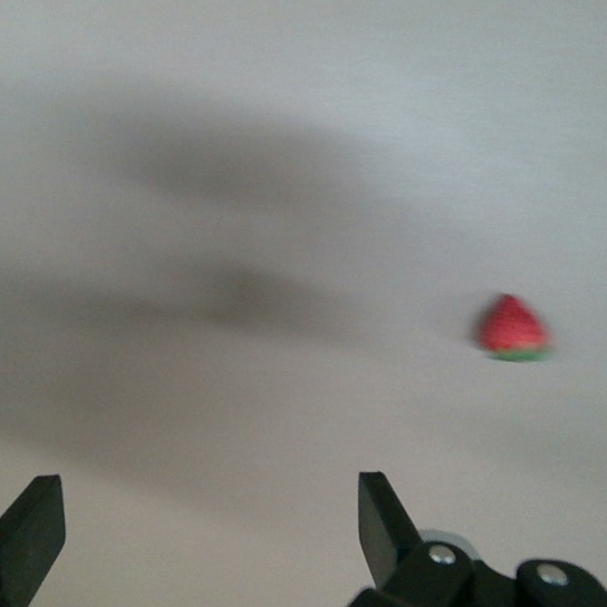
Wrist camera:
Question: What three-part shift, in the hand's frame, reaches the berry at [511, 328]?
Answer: Right 160 mm, up 29 mm, forward 115 mm.

